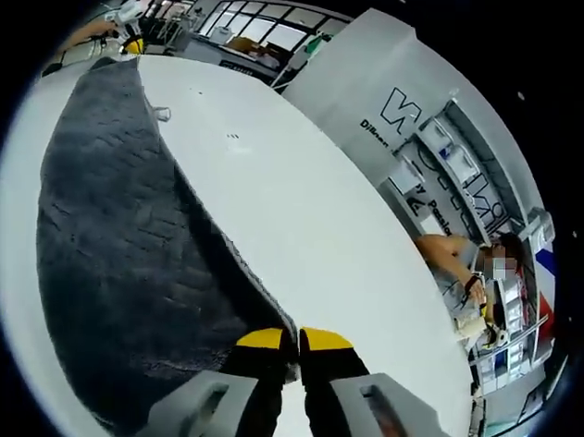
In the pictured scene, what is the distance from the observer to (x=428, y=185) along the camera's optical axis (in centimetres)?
214.6

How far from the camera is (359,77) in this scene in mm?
2003

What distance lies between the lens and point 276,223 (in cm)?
24.6

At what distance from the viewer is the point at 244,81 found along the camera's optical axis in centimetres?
67.5

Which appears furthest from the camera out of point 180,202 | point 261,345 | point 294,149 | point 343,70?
point 343,70

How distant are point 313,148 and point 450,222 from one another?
2.676m

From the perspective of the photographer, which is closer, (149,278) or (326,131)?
(149,278)

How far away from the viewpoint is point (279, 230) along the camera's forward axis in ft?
0.790

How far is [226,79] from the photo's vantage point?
21.75 inches

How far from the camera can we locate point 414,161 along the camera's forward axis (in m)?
2.139

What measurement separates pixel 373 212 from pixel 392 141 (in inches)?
88.38

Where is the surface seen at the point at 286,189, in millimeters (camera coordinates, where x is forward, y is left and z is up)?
(309, 9, 46)

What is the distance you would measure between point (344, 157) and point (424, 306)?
598 mm

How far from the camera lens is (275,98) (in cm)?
73.3

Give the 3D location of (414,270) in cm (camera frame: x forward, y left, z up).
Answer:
(48.4, -36.5, -14.8)

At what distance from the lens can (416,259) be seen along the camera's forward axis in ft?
1.875

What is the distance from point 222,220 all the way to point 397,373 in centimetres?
33.6

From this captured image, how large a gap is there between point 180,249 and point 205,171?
0.123 m

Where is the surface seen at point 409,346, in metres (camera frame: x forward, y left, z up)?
(0.253, -0.220, -0.234)

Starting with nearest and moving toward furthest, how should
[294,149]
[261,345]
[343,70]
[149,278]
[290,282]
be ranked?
[261,345], [149,278], [290,282], [294,149], [343,70]

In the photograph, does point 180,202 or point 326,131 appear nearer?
point 180,202

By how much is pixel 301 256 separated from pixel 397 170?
1876 mm

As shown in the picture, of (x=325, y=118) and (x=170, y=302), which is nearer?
(x=170, y=302)
